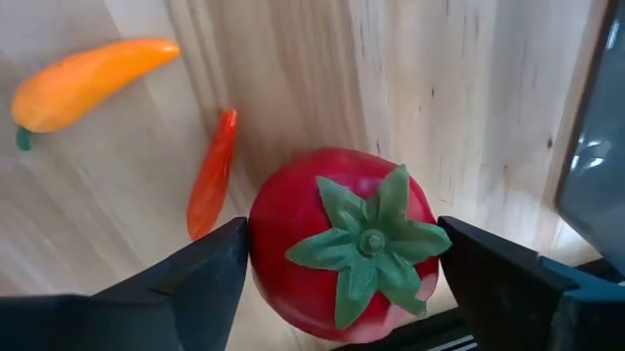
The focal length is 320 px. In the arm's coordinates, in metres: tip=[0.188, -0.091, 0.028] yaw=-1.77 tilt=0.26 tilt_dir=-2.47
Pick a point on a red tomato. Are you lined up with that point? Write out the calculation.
Red tomato: at (341, 243)
Going straight down, the gripper lands at: (348, 230)
Gap right in the image ≈ -0.009 m
Gap up in the image ≈ 0.014 m, after correcting for the viewing angle (in raw pixels, the point is below the landing spot)
Image right, in the arm's axes = (cos(yaw), sin(yaw)) = (cos(-1.77), sin(-1.77)) = (-0.198, -0.980)
Image up, in the arm's axes = (-sin(yaw), cos(yaw)) = (0.980, -0.198)
Move = gap right × image right + gap up × image up = -0.009 × (-0.198, -0.980) + 0.014 × (0.980, -0.198) = (0.016, 0.006) m
Goal = tip + move = (0.188, -0.091) + (0.016, 0.006) = (0.204, -0.085) m
Length of the move = √(0.016² + 0.006²) = 0.017 m
Lined up (within 0.02 m)? 0.017 < 0.02, so yes
